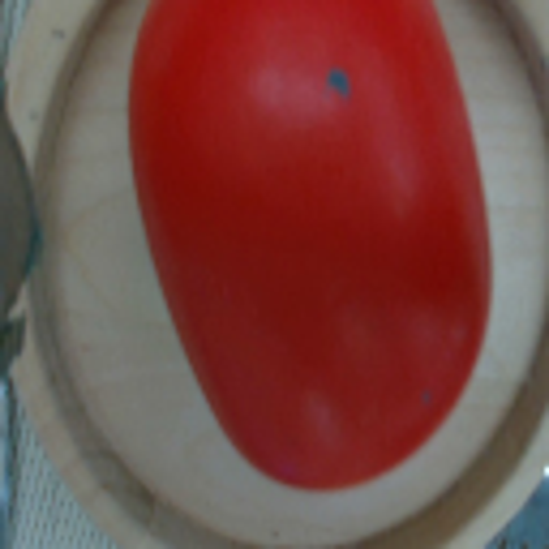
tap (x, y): no tap in this image
